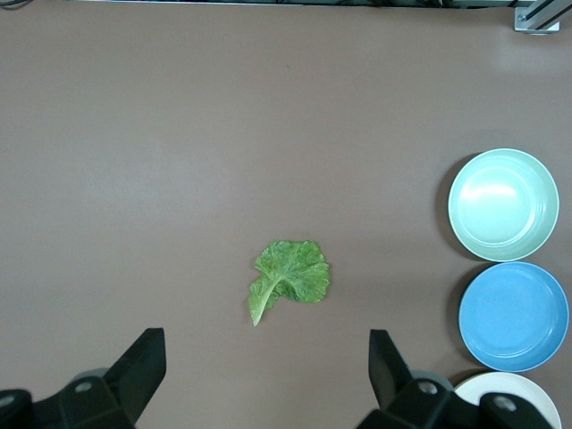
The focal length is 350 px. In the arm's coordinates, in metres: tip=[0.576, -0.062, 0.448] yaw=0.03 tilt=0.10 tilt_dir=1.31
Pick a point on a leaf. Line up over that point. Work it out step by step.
Leaf: at (292, 267)
Spot straight below the gripper: (276, 256)
Offset right in the picture ≈ 0.027 m
Offset up in the picture ≈ -0.019 m
Picture right, in the arm's axes = (cos(yaw), sin(yaw)) = (cos(0.03), sin(0.03)) = (1.000, 0.030)
Picture up, in the arm's axes = (-sin(yaw), cos(yaw)) = (-0.030, 1.000)
Move = offset right · picture right + offset up · picture up = 0.027 · (1.000, 0.030) + (-0.019) · (-0.030, 1.000) = (0.028, -0.018) m
Target = tip + move = (0.576, -0.062) + (0.028, -0.018) = (0.604, -0.080) m
Distance to move = √(0.028² + (-0.018)²) = 0.033 m
Already lined up (within 0.02 m)? 0.033 ≥ 0.02, so no
